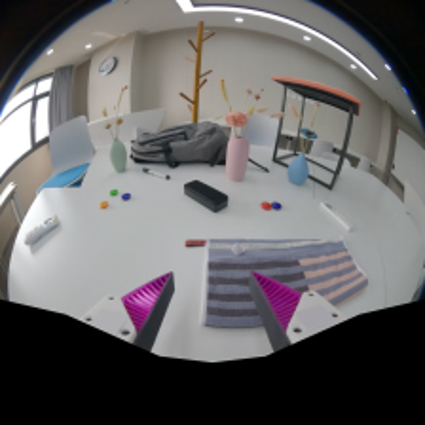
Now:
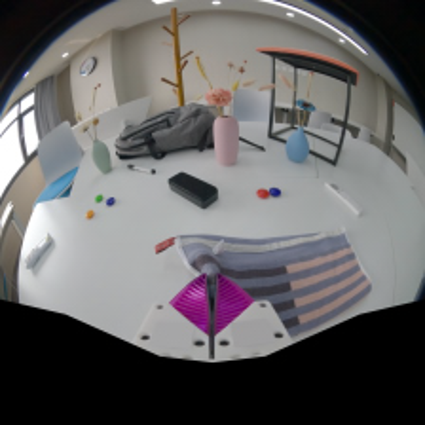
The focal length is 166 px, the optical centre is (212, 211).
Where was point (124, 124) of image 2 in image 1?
[136, 131]
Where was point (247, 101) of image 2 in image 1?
[255, 126]
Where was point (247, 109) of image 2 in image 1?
[254, 133]
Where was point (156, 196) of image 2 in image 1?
[171, 198]
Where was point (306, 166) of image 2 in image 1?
[304, 188]
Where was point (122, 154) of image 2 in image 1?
[137, 158]
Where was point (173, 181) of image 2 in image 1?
[188, 186]
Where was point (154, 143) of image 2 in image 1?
[171, 152]
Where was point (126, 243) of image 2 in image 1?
[141, 233]
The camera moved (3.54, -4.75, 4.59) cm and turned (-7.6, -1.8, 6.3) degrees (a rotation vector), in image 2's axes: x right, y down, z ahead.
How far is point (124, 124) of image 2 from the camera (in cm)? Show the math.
Same point in image 1: (136, 131)
Lens distortion: too large to triangulate
Depth ≈ 121.1 cm
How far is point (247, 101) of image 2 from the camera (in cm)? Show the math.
Same point in image 1: (255, 126)
Lens distortion: too large to triangulate
Depth ≈ 121.9 cm
